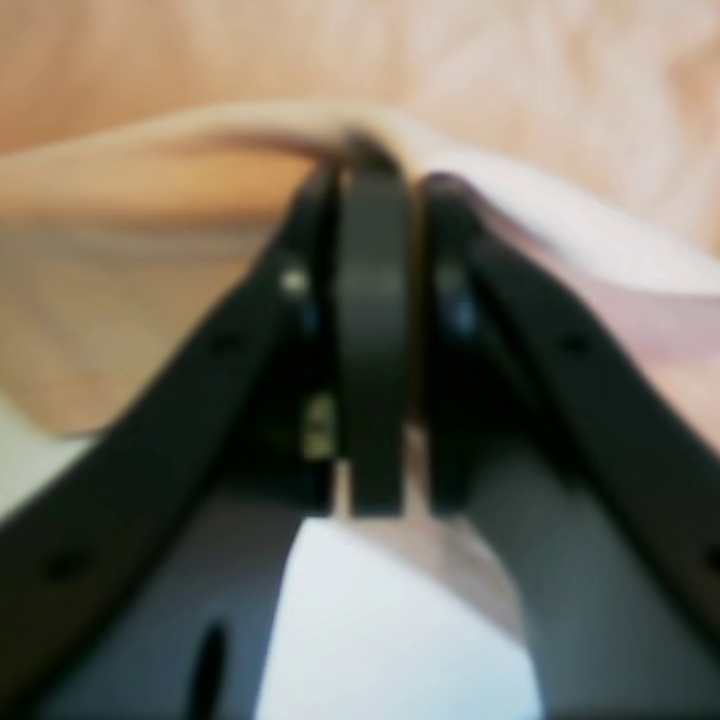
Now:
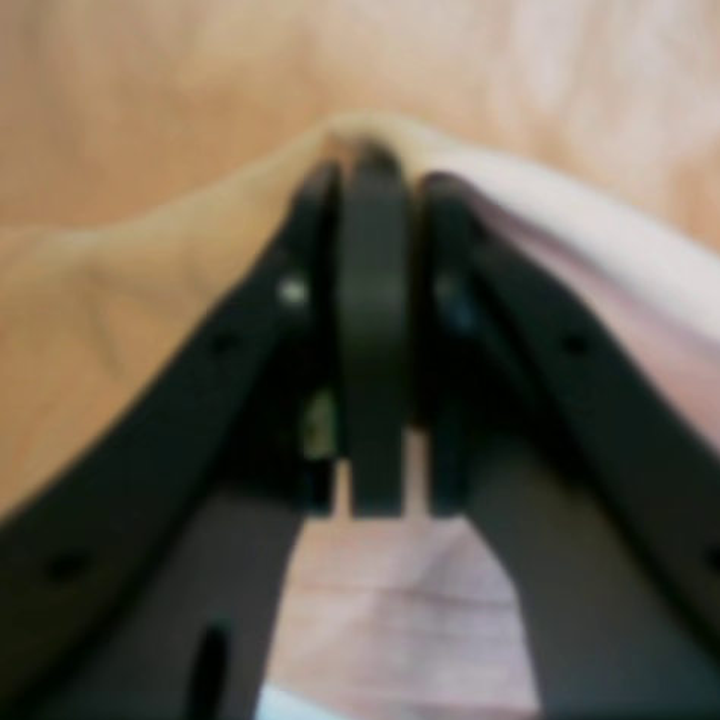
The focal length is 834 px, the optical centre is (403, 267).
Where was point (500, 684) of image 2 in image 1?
hidden
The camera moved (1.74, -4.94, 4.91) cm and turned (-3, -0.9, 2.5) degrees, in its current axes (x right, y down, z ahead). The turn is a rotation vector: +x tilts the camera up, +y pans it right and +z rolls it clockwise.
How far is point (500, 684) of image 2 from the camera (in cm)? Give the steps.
In image 1: hidden, so can't triangulate
Estimated depth ≈ 15.6 cm
